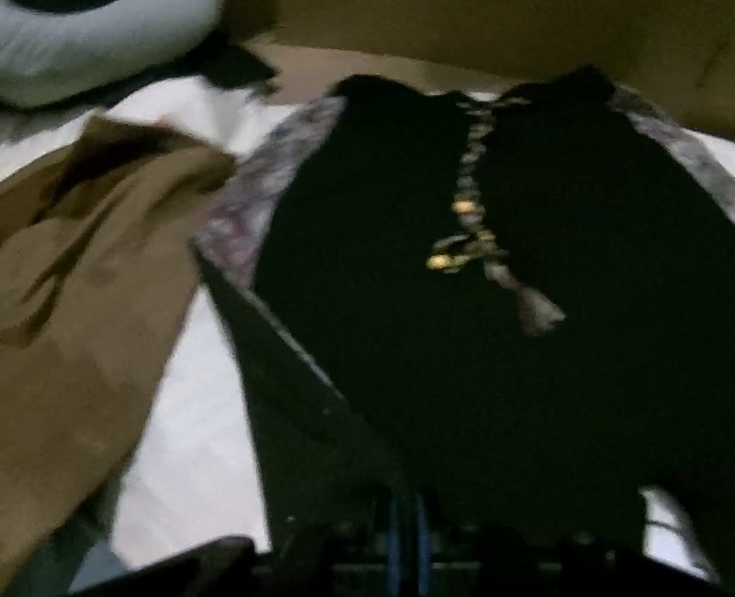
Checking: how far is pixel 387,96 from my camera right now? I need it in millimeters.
Approx. 429 millimeters.
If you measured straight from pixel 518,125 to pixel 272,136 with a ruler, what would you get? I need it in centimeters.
Approx. 20.5 centimeters.
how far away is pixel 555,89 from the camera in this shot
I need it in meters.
Approx. 0.429 meters.
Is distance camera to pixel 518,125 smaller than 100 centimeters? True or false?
True.
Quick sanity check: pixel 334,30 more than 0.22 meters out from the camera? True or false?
True.
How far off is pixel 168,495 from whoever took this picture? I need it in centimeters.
Approx. 27.8 centimeters.
